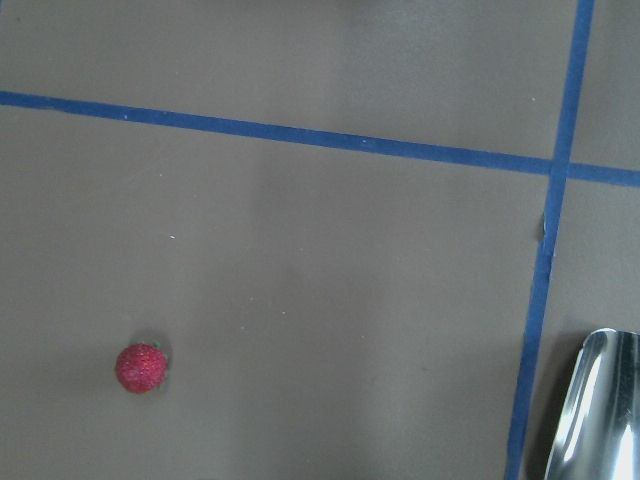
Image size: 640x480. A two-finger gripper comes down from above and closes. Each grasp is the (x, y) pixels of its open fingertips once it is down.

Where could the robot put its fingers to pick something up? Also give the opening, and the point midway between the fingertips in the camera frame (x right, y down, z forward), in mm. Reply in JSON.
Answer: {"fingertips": [[128, 329], [165, 399]], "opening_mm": 54, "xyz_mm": [-116, 84, 309]}

